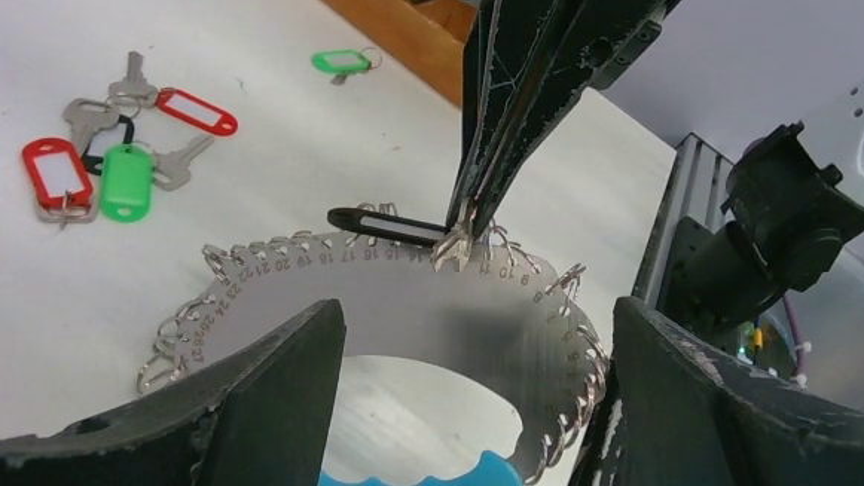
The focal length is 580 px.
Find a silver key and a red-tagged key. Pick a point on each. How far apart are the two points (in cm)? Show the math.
Silver key: pixel (173, 173), depth ≈ 31.4 cm
Red-tagged key: pixel (183, 106), depth ≈ 35.0 cm
Gap across the image ≈ 4.6 cm
Depth gap = 35.0 - 31.4 = 3.6 cm
Straight-line distance = sqrt(gap across the image^2 + depth gap^2) = sqrt(4.6^2 + 3.6^2) = 5.8 cm
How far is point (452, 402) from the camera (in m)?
0.31
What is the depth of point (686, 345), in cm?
10.8
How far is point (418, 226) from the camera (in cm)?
21.0
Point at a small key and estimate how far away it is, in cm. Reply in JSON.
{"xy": [86, 116], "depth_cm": 30.9}
